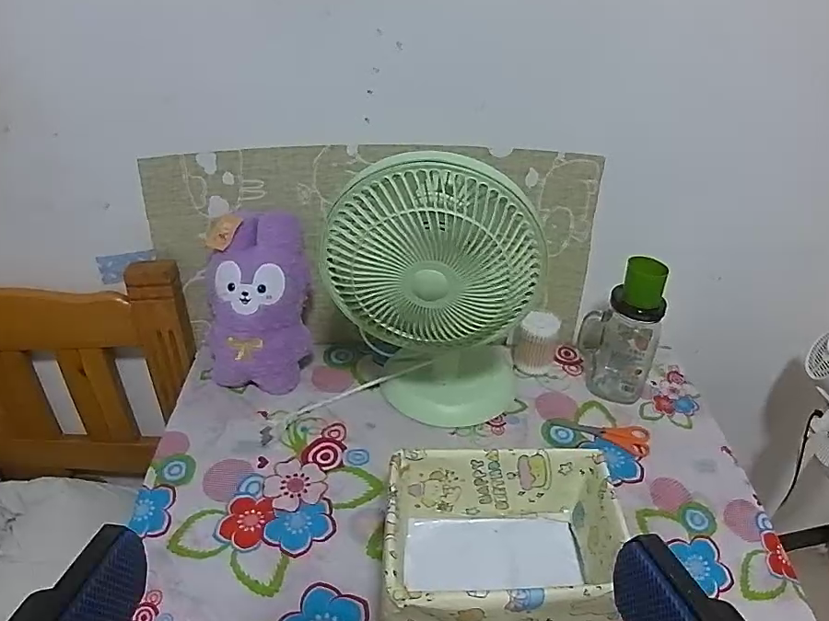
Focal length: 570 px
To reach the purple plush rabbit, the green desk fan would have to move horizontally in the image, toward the left.
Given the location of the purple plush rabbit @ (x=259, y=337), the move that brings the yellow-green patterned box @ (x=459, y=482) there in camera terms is 21.7cm to the left, 14.2cm up and 16.6cm forward.
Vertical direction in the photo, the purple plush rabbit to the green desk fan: up.
